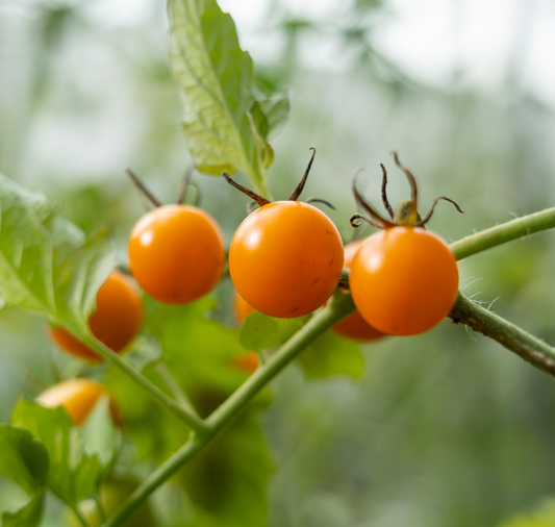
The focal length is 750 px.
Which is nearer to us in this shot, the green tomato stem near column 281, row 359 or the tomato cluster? the tomato cluster
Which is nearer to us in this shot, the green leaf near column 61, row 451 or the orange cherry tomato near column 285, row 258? the orange cherry tomato
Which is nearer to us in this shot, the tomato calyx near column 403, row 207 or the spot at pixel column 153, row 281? the tomato calyx near column 403, row 207
